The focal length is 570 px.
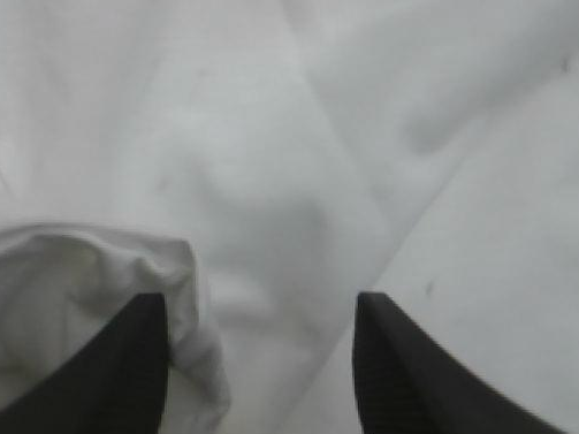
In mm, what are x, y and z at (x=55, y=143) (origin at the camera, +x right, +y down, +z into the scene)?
(-65, -20, 155)

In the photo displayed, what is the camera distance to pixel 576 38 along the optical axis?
185 millimetres

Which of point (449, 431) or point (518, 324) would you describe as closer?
point (449, 431)

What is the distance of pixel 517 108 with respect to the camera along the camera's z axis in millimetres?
183

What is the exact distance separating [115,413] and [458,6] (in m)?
0.152

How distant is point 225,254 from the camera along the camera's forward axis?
16.4cm

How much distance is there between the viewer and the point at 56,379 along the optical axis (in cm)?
8.3

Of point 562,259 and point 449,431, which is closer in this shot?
point 449,431

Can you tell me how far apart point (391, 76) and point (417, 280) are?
0.064 meters

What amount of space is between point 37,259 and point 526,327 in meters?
0.153

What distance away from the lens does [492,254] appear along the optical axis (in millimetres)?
189

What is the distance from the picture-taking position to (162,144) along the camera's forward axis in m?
0.160

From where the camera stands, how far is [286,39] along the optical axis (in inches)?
6.51

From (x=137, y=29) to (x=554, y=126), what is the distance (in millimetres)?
133

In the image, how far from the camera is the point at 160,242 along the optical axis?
14.9 centimetres

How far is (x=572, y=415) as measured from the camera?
20.7 cm

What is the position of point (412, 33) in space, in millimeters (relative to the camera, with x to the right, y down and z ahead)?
(37, -56, 173)

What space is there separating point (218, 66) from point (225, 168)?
30 mm

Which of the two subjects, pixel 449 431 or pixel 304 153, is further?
pixel 304 153

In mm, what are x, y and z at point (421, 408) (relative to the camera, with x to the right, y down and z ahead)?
(18, 26, 81)

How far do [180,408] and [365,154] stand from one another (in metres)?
0.089
